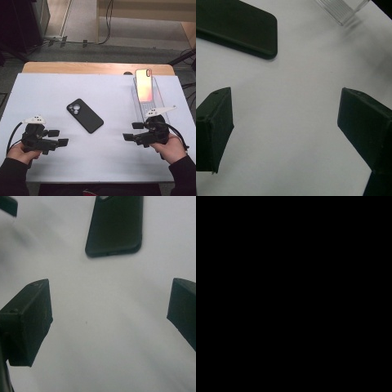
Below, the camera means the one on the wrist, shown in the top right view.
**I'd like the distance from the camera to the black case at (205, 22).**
17.5 centimeters

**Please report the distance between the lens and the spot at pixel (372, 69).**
33.5 centimeters

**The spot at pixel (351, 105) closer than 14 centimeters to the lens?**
yes

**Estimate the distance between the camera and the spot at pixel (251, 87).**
18.2 centimeters

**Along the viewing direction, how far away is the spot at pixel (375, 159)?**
8.1 centimeters

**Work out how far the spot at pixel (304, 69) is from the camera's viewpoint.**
23.9 centimeters

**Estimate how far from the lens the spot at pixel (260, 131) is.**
16.6 centimeters

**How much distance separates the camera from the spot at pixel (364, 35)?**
38.2 centimeters

